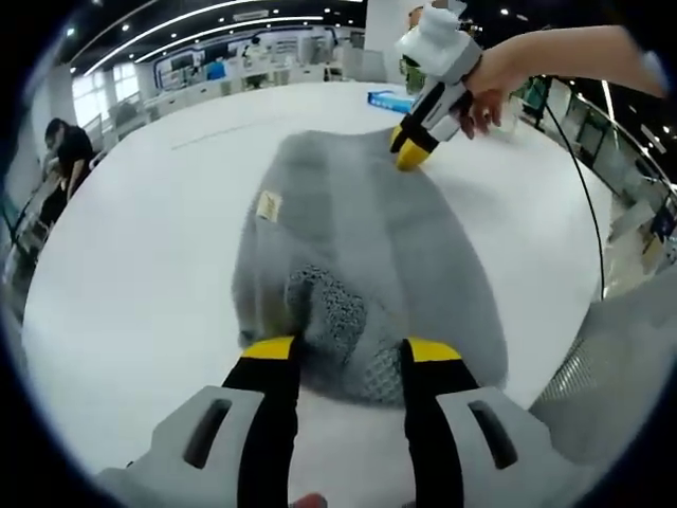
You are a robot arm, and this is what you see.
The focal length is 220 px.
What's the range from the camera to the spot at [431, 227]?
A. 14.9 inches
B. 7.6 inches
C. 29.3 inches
B.
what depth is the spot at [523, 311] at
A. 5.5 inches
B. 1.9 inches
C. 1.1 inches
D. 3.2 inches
A.
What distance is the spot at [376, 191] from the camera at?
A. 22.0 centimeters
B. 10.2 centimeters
A.
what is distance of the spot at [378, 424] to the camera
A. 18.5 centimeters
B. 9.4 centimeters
B.
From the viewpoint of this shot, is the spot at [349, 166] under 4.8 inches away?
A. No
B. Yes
A.
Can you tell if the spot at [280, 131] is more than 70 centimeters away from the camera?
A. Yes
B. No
B.
